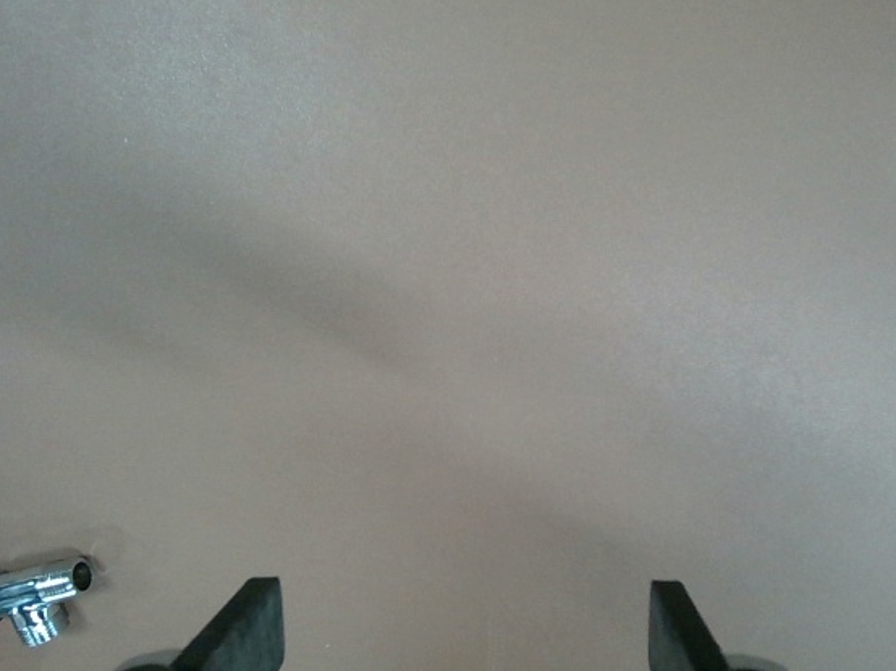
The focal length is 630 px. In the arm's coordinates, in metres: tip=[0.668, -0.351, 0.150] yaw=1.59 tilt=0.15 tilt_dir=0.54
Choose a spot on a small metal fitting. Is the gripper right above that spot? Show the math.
Small metal fitting: at (31, 597)
Spot straight below the gripper: (461, 437)
Offset right in the image ≈ -0.209 m
Offset up in the image ≈ -0.067 m
Image right, in the arm's axes = (cos(yaw), sin(yaw)) = (cos(1.59), sin(1.59)) = (-0.019, 1.000)
Image up, in the arm's axes = (-sin(yaw), cos(yaw)) = (-1.000, -0.019)
Move = offset right · image right + offset up · image up = -0.209 · (-0.019, 1.000) + (-0.067) · (-1.000, -0.019) = (0.071, -0.208) m
Target = tip + move = (0.668, -0.351) + (0.071, -0.208) = (0.739, -0.559) m
Distance to move = √(0.071² + (-0.208)²) = 0.220 m
Lined up (within 0.02 m)? 0.220 ≥ 0.02, so no
